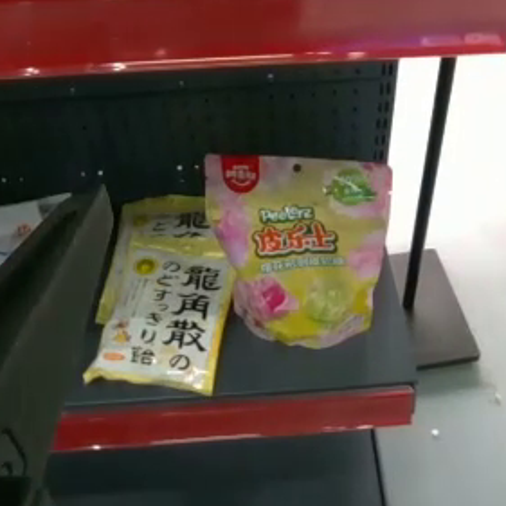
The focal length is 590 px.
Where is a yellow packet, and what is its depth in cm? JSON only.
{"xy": [298, 209], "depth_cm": 54.7}
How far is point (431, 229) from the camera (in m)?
1.436
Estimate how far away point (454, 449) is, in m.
1.092
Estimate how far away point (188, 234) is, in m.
0.724
